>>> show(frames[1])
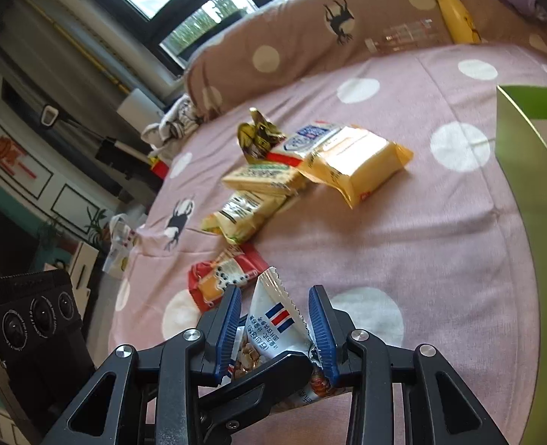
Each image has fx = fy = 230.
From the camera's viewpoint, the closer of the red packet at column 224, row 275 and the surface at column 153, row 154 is the red packet at column 224, row 275.
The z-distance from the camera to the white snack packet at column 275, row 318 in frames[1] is 10 cm.
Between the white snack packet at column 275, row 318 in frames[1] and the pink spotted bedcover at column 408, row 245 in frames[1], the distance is 12 cm.
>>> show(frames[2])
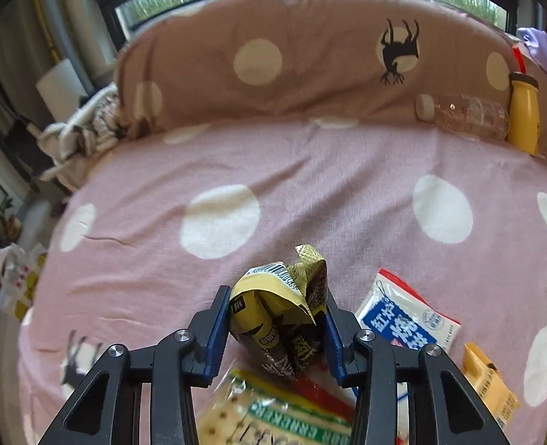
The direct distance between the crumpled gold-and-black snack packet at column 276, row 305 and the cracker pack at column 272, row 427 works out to 7 cm.
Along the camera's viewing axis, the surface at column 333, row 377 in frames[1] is 6 cm out.
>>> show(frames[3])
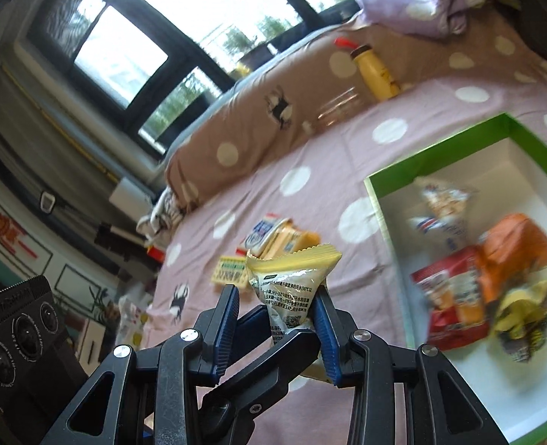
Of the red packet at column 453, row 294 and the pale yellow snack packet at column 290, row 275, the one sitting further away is the red packet.
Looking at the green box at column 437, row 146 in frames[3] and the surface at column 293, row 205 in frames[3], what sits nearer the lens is the green box at column 437, row 146 in frames[3].
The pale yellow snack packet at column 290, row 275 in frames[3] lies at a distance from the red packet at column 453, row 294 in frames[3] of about 15 cm.
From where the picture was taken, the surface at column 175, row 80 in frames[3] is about 104 cm away.
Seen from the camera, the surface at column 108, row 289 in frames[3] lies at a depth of 192 cm.
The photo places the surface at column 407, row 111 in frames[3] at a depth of 36 cm.
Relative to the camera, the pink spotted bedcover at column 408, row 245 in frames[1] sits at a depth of 16 cm.
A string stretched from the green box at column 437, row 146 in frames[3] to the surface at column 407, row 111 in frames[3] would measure 23 cm.
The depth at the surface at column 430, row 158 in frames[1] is 18 cm.
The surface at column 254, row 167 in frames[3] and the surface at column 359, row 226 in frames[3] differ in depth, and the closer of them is the surface at column 359, row 226 in frames[3].
